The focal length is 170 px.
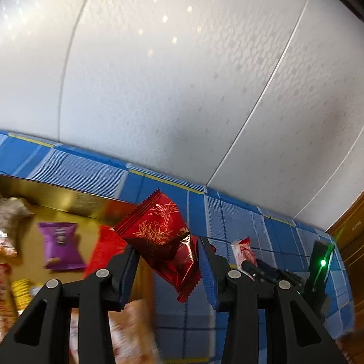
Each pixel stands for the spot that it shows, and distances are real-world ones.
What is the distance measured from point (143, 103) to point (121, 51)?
12.7 centimetres

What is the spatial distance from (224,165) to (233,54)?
0.272m

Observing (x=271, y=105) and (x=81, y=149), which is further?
(x=81, y=149)

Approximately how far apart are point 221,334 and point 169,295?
10.7cm

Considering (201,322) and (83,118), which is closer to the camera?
(201,322)

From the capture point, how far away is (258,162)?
43.1 centimetres

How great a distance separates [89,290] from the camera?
2.18 inches

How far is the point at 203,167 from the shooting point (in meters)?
0.438

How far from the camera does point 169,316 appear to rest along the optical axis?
17.9 cm

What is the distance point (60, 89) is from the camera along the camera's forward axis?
0.277 meters

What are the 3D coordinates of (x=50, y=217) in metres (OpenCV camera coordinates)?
(-0.205, 0.053, 0.208)

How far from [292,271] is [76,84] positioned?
0.672 meters

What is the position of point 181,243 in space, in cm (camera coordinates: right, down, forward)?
(0.0, 3.9, 10.6)

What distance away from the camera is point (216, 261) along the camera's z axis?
0.280 ft

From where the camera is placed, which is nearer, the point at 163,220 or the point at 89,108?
the point at 163,220

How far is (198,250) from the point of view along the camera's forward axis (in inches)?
4.07

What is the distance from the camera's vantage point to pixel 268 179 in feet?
1.532

